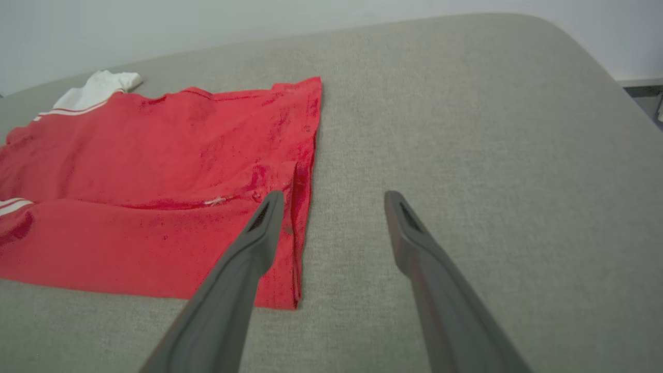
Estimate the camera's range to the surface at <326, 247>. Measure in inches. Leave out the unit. 7.5
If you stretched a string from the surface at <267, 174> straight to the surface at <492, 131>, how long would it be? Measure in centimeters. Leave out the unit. 20.1
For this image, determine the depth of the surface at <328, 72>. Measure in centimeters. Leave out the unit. 29.9
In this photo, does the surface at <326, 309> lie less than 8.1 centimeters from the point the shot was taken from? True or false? False.
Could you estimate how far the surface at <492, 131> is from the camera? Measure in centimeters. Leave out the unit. 22.5
